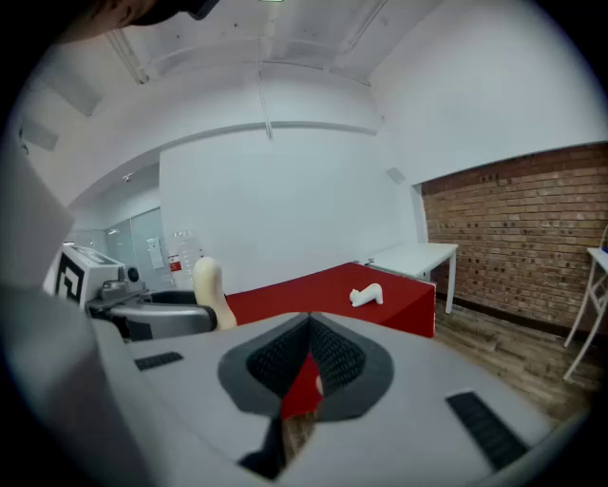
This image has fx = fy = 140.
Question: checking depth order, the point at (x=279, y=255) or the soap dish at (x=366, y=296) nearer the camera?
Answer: the soap dish at (x=366, y=296)

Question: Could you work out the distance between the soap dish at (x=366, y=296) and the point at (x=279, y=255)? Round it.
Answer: approx. 77 centimetres

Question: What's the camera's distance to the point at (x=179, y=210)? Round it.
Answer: approx. 93 centimetres

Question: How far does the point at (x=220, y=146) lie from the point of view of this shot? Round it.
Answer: approx. 100 centimetres

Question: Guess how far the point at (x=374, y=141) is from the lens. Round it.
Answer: approx. 146 centimetres

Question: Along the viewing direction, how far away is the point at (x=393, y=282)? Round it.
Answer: approx. 79 centimetres

